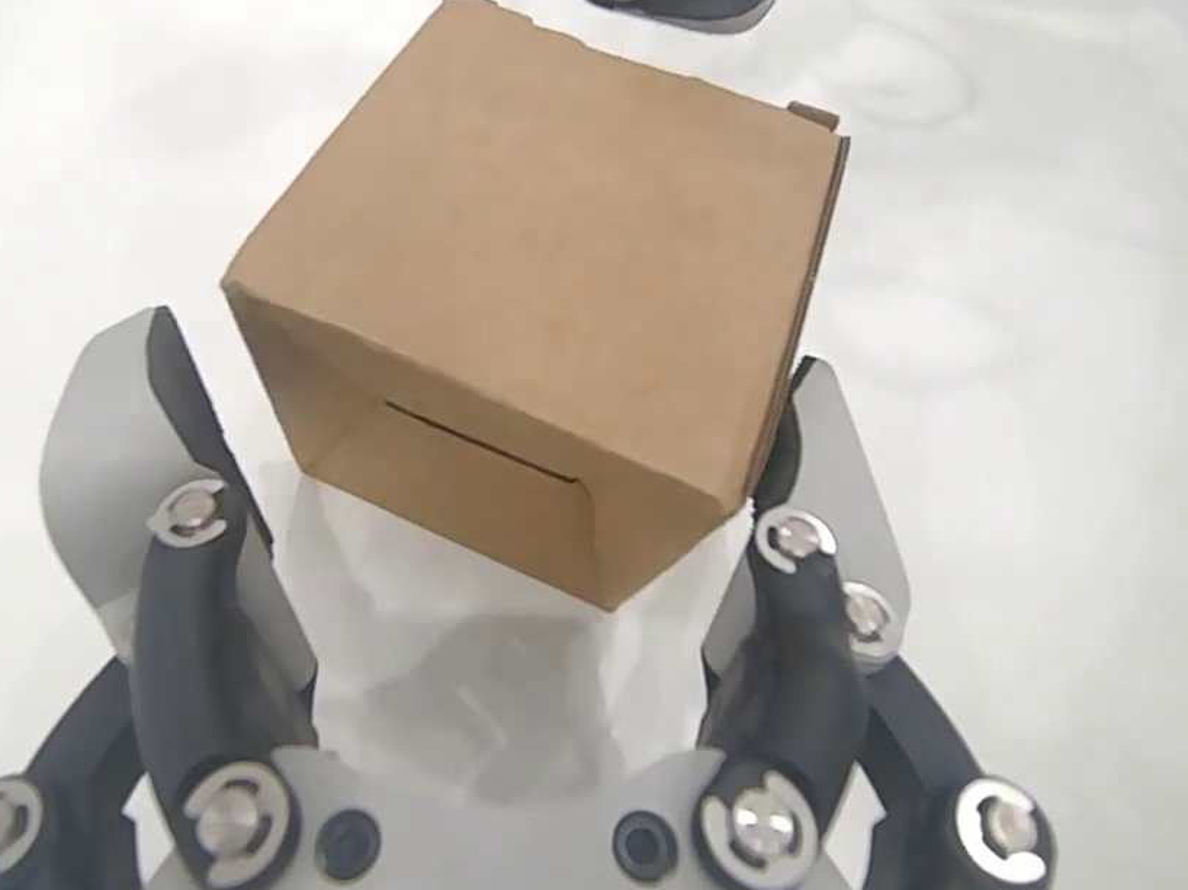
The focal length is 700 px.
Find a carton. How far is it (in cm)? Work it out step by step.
Location: (552, 244)
Opposite edges: (295, 180), (782, 393)
Size in pixels = √((782 - 295)² + (393 - 180)²) = 532 px
Real size ≈ 8.0 cm
Distance from the camera = focal length × real size / size in pixels = 700 × 8.0 / 532 = 10.5 cm
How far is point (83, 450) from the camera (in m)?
0.084
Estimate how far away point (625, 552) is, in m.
0.119
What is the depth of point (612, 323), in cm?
10.0
